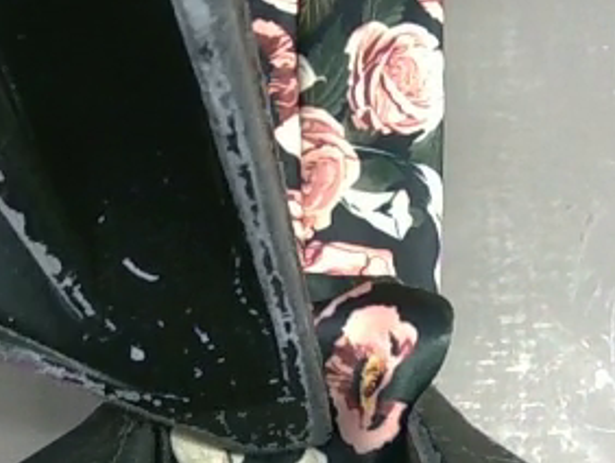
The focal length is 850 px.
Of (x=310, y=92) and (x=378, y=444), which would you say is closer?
(x=378, y=444)

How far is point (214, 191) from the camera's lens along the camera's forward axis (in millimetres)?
80

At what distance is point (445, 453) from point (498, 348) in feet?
0.187

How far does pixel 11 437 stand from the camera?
150 millimetres

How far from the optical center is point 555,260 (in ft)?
0.504

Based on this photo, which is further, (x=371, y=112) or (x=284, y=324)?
(x=371, y=112)

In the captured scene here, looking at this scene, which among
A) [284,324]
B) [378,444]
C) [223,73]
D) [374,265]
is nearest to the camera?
[223,73]

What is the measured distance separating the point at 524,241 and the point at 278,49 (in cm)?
5.5

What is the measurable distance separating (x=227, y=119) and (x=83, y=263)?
24 millimetres

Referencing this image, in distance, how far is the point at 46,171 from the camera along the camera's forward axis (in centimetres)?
7.6

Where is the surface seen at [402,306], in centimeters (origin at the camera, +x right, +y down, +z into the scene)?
(1.2, 1.0, 11.3)

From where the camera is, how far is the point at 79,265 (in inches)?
3.29

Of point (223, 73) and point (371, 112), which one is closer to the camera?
point (223, 73)

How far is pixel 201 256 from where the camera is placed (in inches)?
3.38

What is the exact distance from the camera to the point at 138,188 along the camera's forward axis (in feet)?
0.258

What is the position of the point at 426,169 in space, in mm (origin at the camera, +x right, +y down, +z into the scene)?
(20, -10, 146)

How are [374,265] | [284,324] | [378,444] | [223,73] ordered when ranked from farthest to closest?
[374,265]
[378,444]
[284,324]
[223,73]

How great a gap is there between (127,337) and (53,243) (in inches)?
0.60

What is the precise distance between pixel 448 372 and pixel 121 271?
0.083 metres

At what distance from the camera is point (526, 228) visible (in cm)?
15.4

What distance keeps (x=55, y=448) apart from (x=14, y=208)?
0.037 metres

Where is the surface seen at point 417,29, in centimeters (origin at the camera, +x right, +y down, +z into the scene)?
(1.8, -3.4, 14.5)

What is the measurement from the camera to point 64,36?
0.066m
